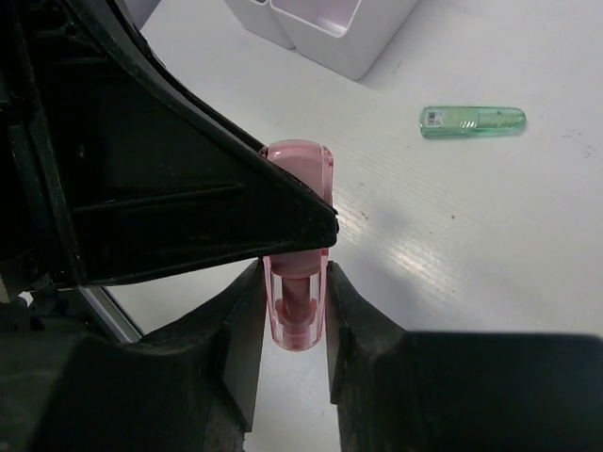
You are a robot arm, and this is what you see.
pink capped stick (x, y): (301, 305)
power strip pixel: not in this picture
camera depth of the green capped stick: 31.8 centimeters
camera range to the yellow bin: no yellow bin visible
